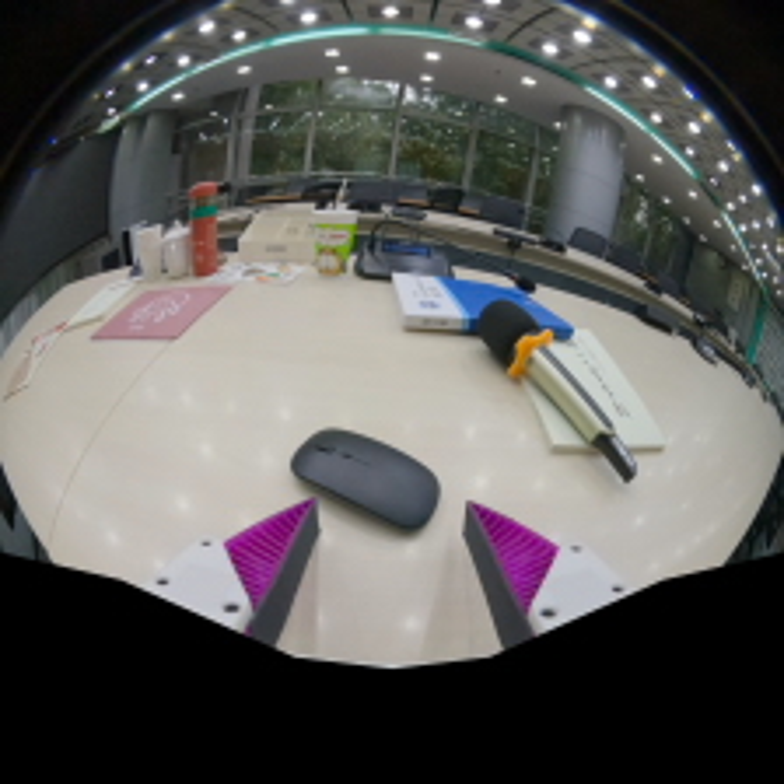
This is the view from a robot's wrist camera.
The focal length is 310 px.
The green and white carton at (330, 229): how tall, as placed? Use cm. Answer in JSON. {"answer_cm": 12.9}
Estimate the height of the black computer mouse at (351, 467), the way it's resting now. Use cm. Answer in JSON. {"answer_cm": 2.4}
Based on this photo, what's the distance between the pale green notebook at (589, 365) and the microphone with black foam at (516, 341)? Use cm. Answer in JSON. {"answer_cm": 16.6}
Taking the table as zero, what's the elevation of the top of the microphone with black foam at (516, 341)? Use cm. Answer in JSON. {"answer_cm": 6.9}
